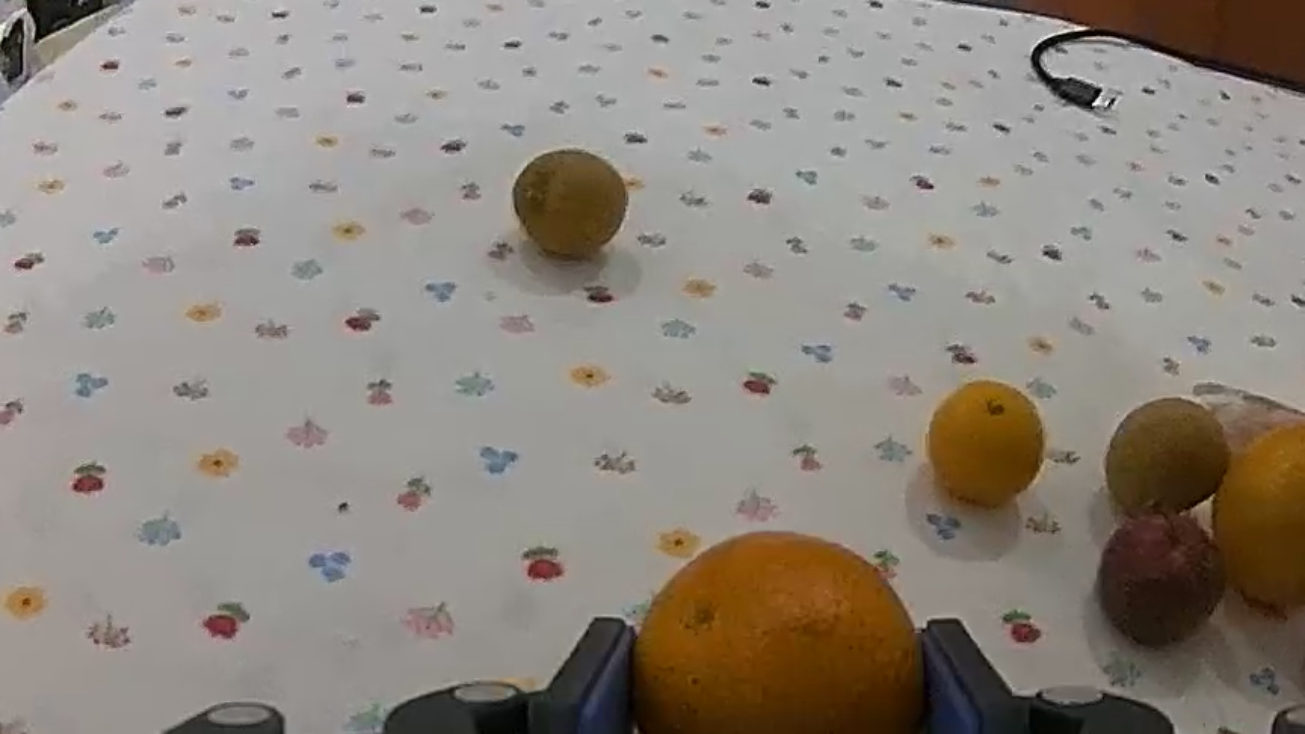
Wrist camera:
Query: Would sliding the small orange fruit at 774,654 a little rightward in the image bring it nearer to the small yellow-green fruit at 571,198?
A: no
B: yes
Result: A: no
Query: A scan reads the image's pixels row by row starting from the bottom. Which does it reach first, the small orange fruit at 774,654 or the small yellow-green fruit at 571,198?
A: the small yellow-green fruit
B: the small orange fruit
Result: B: the small orange fruit
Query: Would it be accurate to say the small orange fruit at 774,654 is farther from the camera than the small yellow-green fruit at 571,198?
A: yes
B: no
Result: B: no
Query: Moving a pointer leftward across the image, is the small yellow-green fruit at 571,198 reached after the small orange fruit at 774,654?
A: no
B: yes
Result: B: yes
